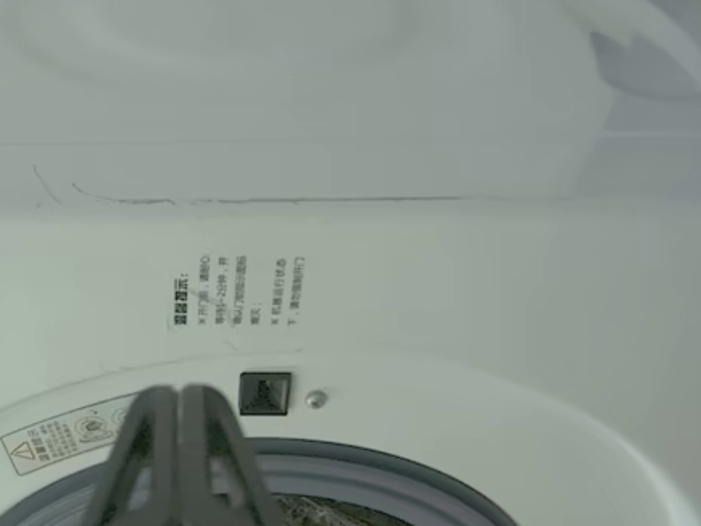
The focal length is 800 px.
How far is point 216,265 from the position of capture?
0.285 m

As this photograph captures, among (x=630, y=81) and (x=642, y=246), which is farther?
(x=630, y=81)

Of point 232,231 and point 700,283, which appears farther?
point 700,283

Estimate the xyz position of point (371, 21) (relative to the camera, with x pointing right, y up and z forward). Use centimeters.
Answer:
(0.9, 13.8, 49.3)

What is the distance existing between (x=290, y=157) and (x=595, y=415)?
0.553 feet

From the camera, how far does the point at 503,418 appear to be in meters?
0.376

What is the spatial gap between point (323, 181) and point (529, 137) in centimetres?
9.5

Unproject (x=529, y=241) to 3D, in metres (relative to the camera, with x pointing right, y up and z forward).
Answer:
(0.061, 0.007, 0.306)

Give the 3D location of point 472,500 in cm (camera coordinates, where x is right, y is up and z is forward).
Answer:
(6.0, -11.8, 41.0)

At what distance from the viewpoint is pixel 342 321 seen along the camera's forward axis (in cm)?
30.8

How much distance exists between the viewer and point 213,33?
0.448 metres

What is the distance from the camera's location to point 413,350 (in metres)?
0.321

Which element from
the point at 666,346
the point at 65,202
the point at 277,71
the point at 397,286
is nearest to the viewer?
the point at 65,202

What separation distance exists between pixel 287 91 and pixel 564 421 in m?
0.194

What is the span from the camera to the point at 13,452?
338 millimetres

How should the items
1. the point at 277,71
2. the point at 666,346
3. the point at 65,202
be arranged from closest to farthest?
the point at 65,202
the point at 666,346
the point at 277,71

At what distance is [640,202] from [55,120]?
0.734 ft

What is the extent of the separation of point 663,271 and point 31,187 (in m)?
0.232

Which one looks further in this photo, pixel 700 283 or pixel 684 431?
pixel 684 431

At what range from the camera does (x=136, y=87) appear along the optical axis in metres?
0.364

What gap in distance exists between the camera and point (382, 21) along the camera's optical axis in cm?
49.4

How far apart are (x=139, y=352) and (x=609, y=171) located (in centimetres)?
18.7

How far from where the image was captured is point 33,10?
0.463 metres
